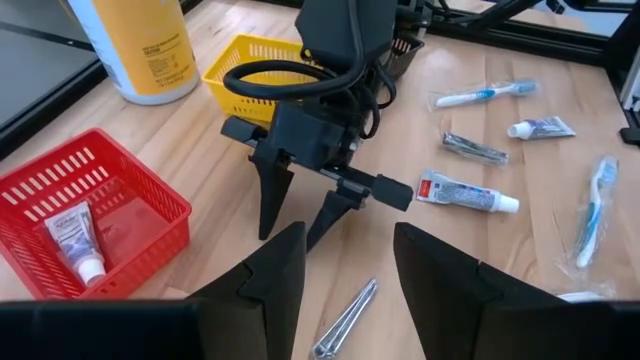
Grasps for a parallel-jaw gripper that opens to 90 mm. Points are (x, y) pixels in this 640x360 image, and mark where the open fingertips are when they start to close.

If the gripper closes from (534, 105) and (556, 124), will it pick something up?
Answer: No

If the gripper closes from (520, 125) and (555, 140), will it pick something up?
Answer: No

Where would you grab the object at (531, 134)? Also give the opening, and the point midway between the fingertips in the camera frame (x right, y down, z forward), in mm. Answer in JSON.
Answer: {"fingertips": [[515, 122], [540, 145]], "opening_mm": 45, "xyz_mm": [265, -64, 415]}

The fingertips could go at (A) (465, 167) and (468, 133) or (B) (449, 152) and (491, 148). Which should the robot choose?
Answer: A

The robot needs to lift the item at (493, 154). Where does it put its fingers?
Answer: [[462, 164], [478, 137]]

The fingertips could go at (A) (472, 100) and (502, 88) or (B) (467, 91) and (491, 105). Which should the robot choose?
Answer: B

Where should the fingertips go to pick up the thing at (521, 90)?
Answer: [[480, 83], [496, 105]]

